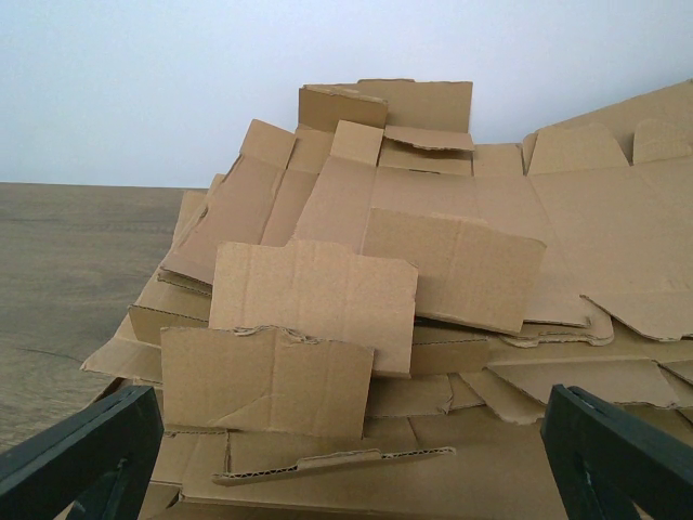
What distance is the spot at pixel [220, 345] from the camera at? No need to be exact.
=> Measured from the camera, the spot at pixel [220, 345] is 7 in away.
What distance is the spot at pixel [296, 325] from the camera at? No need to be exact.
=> Measured from the camera, the spot at pixel [296, 325] is 7 in away.
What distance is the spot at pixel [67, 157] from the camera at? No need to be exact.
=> Measured from the camera, the spot at pixel [67, 157] is 21 in away.
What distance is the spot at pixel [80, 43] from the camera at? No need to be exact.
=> Measured from the camera, the spot at pixel [80, 43] is 18 in away.
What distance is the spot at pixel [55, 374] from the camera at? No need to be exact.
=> Measured from the camera, the spot at pixel [55, 374] is 10 in away.
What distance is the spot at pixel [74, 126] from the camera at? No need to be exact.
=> Measured from the camera, the spot at pixel [74, 126] is 20 in away.
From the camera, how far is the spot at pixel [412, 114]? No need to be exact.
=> Looking through the camera, the spot at pixel [412, 114] is about 17 in away.
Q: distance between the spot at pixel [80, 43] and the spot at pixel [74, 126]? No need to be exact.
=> The actual distance between the spot at pixel [80, 43] and the spot at pixel [74, 126] is close to 4 in.
